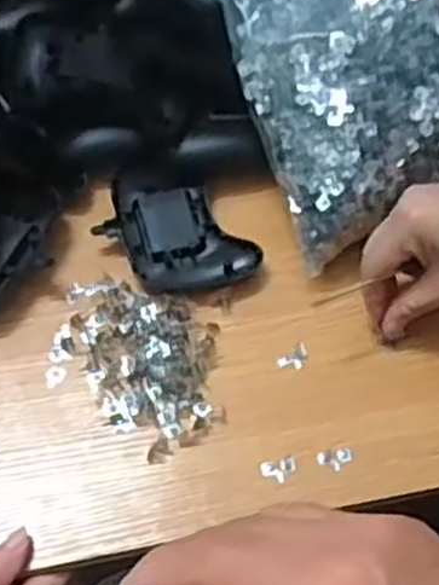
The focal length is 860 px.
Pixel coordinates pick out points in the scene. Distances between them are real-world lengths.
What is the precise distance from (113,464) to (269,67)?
0.941 feet

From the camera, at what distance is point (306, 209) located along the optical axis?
0.604m

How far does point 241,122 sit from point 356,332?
0.177 metres

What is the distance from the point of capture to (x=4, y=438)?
0.563 meters

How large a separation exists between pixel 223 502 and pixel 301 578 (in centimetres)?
32.4

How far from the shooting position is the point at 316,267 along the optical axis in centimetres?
61.2

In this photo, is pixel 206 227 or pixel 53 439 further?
pixel 206 227

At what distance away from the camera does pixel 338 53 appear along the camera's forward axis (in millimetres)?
590

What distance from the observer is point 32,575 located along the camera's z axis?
1.683 feet

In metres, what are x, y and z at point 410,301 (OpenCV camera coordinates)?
(0.126, 0.007, 0.568)

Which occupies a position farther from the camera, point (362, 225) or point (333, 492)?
point (362, 225)

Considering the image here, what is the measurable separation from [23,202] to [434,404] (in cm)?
32.9

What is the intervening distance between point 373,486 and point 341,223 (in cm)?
17.9

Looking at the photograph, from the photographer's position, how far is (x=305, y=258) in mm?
615

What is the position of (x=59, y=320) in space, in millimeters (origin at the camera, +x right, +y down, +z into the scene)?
(-111, 21, 610)

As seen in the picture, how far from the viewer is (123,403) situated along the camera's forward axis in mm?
572

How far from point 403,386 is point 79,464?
0.223 meters

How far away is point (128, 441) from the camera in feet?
1.830

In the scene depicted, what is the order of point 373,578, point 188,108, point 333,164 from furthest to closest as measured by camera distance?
point 188,108 > point 333,164 > point 373,578

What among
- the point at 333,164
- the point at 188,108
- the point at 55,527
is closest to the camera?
the point at 55,527

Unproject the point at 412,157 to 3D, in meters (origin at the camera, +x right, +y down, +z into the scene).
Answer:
(0.130, -0.088, 0.598)

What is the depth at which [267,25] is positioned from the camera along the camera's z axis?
0.616 meters

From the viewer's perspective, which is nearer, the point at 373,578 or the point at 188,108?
the point at 373,578
